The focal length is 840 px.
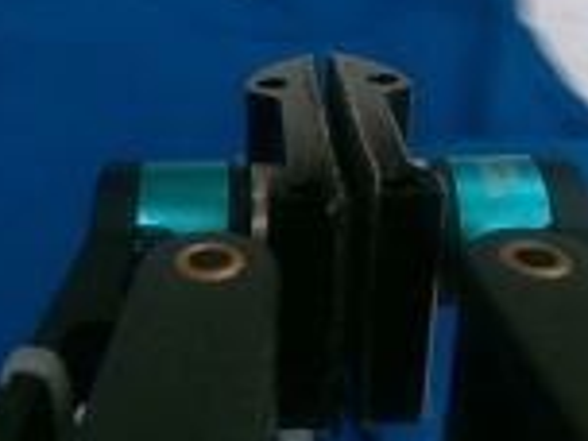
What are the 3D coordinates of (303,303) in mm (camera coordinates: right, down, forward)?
(1, 8, 88)

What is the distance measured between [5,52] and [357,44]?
8.9 cm

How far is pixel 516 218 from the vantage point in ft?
0.30

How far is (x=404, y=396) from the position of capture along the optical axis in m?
0.10

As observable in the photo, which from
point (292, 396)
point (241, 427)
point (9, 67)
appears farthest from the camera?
point (9, 67)

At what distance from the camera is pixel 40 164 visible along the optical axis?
19.2 centimetres

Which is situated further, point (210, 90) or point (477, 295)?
point (210, 90)

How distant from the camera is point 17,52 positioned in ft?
0.66

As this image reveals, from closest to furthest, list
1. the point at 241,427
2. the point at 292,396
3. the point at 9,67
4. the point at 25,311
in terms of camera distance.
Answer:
the point at 241,427 < the point at 292,396 < the point at 25,311 < the point at 9,67

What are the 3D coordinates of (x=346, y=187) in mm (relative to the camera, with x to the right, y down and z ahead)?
(6, -4, 98)

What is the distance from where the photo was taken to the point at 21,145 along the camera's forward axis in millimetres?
194

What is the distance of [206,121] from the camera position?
0.669 ft

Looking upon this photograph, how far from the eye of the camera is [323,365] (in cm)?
9.1

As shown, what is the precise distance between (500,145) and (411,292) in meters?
0.13

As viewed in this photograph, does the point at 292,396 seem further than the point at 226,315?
Yes

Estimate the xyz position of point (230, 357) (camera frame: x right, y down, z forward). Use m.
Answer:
(-0.005, 0.010, 0.063)

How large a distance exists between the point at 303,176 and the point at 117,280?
0.86 inches

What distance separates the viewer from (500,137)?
0.21m

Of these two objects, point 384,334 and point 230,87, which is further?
point 230,87

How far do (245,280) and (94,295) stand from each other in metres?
0.02

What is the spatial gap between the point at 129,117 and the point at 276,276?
136mm

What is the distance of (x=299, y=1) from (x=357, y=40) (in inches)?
0.81

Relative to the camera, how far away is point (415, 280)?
8.9 cm
